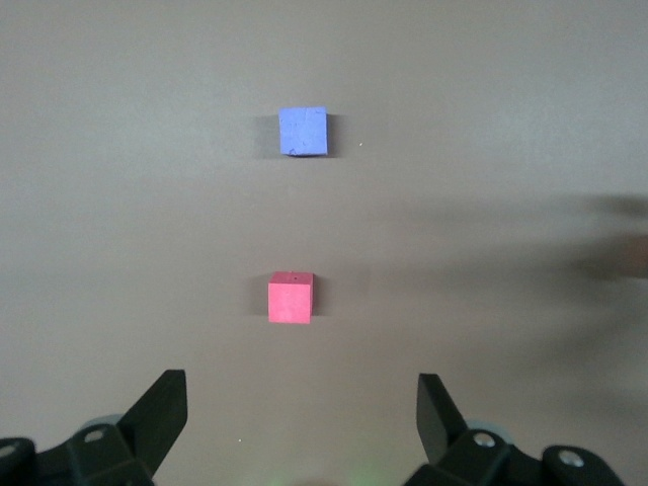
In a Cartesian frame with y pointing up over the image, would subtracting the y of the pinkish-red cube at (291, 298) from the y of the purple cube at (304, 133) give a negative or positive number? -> positive
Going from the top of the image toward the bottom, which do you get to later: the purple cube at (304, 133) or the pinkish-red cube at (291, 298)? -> the pinkish-red cube
